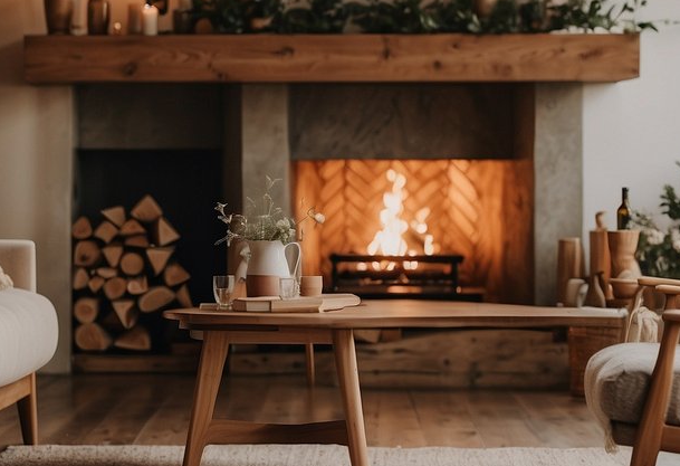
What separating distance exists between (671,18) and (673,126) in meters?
0.52

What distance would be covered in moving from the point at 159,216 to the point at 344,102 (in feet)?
3.44

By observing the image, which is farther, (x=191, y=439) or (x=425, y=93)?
(x=425, y=93)

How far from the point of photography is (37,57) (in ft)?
17.8

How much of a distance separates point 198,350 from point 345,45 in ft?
5.47

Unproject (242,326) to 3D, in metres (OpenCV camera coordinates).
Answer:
(-0.27, 0.26, 3.31)

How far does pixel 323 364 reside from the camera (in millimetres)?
5625

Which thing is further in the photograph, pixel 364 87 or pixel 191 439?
pixel 364 87

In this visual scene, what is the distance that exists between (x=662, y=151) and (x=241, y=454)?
3.01m

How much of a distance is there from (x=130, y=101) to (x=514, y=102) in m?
1.86

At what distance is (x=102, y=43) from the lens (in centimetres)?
543

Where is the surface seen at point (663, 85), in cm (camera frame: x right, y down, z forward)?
(156, -71, 594)

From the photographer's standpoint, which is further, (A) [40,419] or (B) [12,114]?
(B) [12,114]

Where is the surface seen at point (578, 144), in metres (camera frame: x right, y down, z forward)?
(1.10, -0.41, 5.67)

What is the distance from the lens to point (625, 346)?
10.6 ft

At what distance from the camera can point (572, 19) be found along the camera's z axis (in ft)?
18.0

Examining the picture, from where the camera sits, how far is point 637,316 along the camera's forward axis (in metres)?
4.08

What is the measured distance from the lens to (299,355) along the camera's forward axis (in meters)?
5.60

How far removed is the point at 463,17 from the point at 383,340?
1490 millimetres

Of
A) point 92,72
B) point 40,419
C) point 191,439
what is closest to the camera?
point 191,439

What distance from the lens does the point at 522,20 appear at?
219 inches

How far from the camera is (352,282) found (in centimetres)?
590

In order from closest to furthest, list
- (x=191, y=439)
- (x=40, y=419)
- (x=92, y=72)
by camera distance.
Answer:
(x=191, y=439) < (x=40, y=419) < (x=92, y=72)
